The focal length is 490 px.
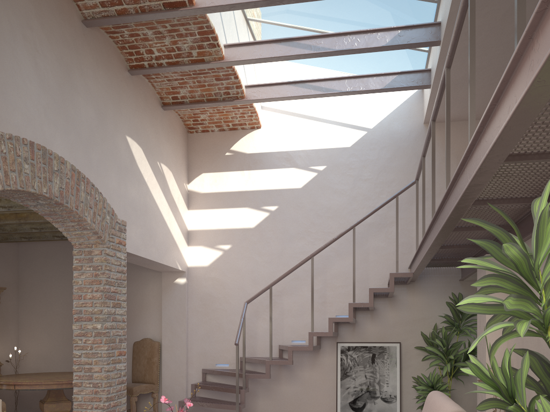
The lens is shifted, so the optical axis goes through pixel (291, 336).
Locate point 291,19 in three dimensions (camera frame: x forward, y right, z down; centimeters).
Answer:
(612, 1, -398)

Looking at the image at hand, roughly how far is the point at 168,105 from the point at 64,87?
2.21 meters

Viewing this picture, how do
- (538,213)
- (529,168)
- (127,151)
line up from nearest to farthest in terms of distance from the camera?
(538,213)
(529,168)
(127,151)

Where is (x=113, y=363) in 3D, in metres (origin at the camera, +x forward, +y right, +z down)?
(5.30, -1.94, 0.30)

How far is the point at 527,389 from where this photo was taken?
3.91m

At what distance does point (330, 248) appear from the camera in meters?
7.09

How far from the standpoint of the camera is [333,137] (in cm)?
708

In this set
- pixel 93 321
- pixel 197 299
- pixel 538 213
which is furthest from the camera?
pixel 197 299

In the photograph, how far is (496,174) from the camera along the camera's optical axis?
2.89m

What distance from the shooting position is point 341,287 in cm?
706

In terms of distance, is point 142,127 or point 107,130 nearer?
point 107,130

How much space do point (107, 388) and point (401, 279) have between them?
400cm

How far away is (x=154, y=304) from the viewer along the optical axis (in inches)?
297

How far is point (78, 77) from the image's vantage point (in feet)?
15.4

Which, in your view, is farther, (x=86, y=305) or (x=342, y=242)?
(x=342, y=242)

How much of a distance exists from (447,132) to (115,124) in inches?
146

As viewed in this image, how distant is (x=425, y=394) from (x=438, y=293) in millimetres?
1555

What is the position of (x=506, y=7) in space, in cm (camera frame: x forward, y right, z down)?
(444, 196, -300)

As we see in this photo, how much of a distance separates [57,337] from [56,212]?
371 centimetres

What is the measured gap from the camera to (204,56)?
5449 millimetres

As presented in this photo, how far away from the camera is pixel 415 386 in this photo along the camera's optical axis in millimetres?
6540

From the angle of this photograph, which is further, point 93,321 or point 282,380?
point 282,380

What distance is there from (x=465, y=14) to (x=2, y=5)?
342cm
